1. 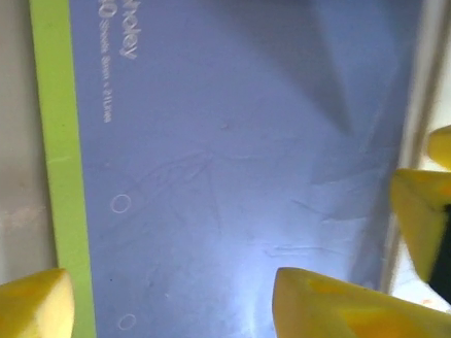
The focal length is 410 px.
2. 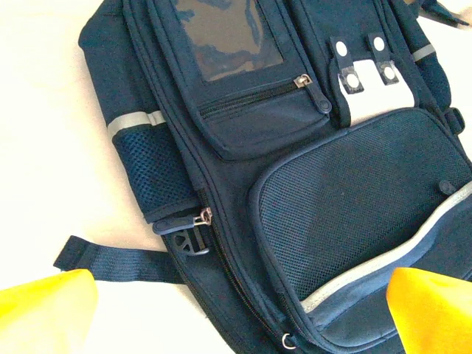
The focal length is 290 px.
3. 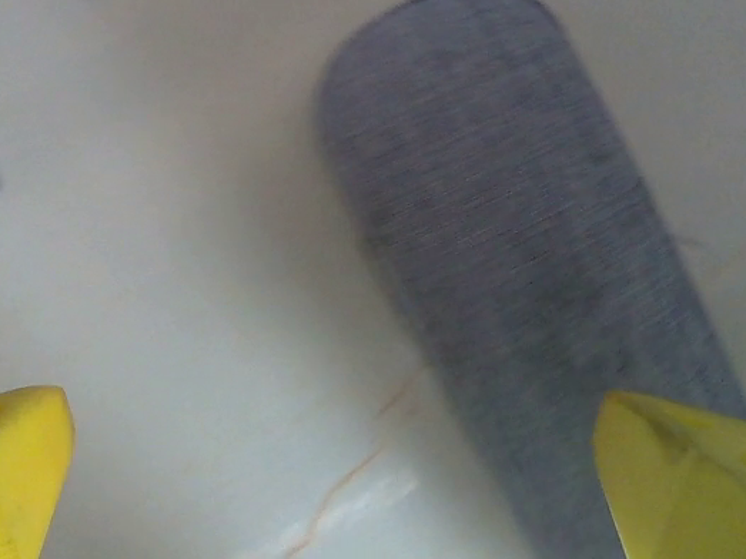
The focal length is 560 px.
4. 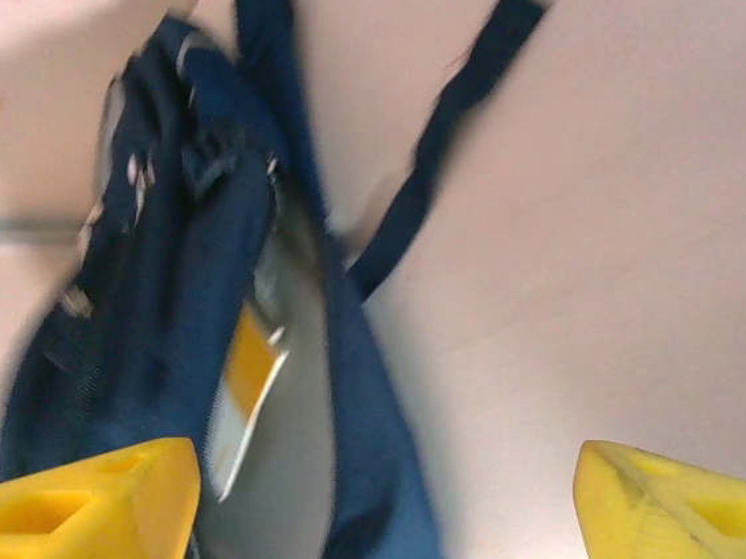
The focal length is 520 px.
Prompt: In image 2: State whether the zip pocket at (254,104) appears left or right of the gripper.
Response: To bring the tool in line with the zip pocket at (254,104), nudge it right.

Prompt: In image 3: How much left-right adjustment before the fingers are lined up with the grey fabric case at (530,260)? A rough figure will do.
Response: The lateral shift required before the jaws line up with the grey fabric case at (530,260) is 5 cm to the right.

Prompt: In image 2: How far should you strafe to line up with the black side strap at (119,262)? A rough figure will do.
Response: To line the gripper up with the black side strap at (119,262), it needs to move 9 cm to the left.

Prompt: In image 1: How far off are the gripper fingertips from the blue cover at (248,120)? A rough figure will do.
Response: Distance from the fingertips to the blue cover at (248,120): 7 cm.

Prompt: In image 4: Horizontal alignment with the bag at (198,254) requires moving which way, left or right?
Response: To bring the tool in line with the bag at (198,254), nudge it left.

